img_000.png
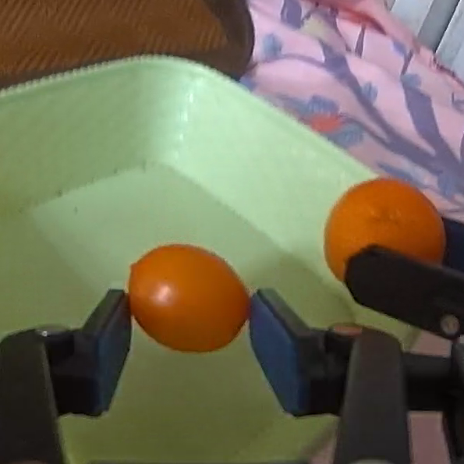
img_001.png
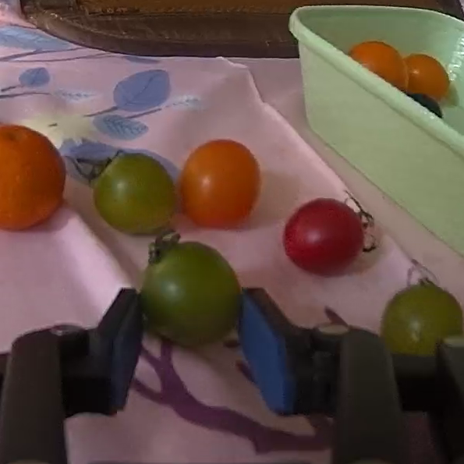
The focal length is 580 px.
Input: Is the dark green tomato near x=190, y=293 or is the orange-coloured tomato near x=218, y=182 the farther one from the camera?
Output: The orange-coloured tomato
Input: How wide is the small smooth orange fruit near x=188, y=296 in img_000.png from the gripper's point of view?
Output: Approx. 0.03 m
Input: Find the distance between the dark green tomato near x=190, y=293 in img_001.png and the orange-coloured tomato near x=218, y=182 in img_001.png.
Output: Approx. 0.06 m
